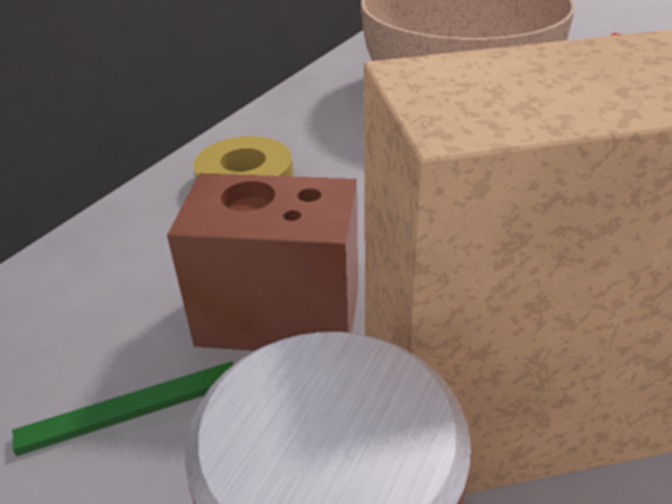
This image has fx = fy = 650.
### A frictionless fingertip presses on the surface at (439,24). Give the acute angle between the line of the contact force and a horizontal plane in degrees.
27°

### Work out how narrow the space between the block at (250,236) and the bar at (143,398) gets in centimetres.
1.2 cm

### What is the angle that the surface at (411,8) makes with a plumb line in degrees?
11°

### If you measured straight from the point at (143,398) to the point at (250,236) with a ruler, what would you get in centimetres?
9.4 cm

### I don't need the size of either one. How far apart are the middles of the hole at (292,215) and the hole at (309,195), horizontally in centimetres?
1.8 cm

